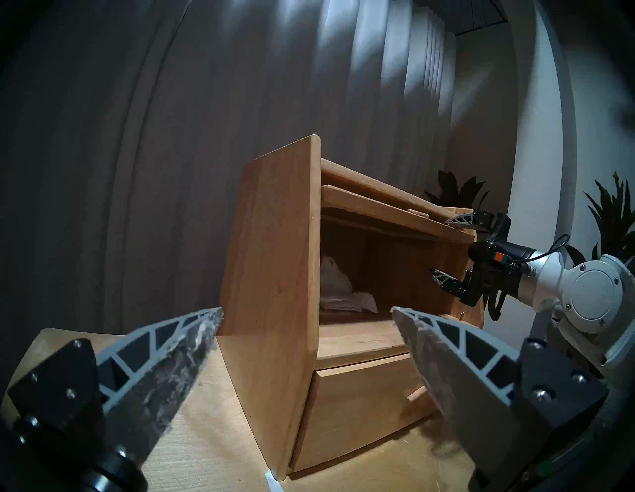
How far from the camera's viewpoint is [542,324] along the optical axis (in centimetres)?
80.1

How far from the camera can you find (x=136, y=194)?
0.811 metres

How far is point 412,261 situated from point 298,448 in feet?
1.519

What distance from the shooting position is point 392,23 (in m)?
1.351

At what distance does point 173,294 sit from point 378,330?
0.886 metres

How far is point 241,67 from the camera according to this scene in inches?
37.01

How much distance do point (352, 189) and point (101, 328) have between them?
3.491 ft

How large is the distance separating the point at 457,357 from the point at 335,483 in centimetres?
30.6

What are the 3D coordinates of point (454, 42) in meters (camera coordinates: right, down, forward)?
(1.156, -1.662, 1.624)

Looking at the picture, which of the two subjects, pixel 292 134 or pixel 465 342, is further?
pixel 292 134

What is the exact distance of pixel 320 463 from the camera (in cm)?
26.6

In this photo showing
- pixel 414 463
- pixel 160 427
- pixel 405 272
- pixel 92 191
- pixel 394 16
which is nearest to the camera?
pixel 160 427

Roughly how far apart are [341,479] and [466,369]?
0.310 meters

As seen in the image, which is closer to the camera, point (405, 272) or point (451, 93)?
point (405, 272)

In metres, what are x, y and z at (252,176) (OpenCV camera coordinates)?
(-0.111, -0.124, 0.434)

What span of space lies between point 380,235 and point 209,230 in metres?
0.681

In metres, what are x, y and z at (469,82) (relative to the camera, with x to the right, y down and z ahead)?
(1.206, -1.260, 1.608)

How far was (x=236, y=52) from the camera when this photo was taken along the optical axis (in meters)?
0.921

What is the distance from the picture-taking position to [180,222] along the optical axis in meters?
0.907

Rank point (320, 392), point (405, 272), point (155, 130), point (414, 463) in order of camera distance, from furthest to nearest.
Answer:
point (155, 130), point (405, 272), point (414, 463), point (320, 392)

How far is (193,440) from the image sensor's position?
257 millimetres

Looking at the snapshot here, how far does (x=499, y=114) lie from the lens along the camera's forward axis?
4.699 ft

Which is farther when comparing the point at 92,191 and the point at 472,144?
the point at 472,144
